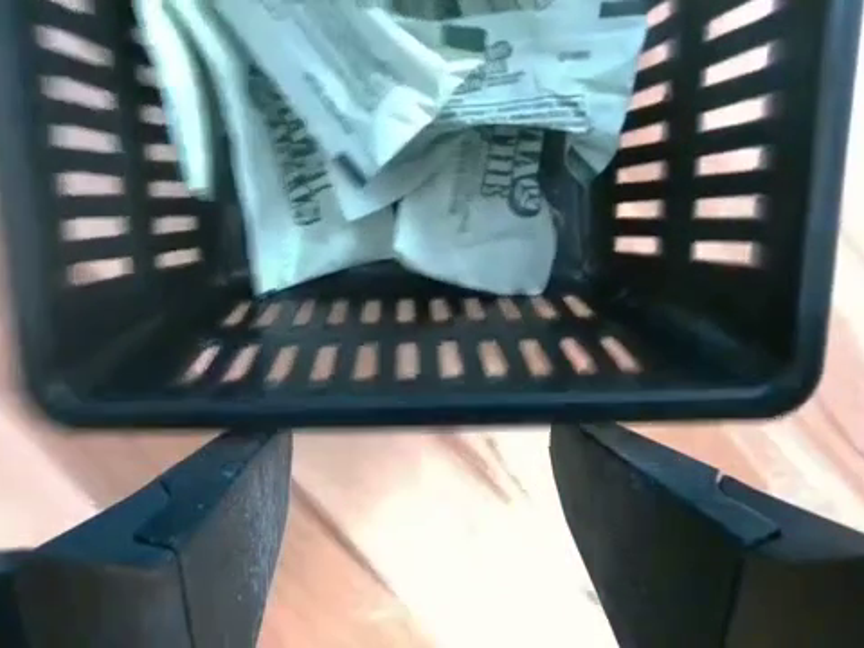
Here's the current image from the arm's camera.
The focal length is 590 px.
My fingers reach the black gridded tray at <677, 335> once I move 0.041 meters to the right, 0.019 meters up and 0.002 meters back.
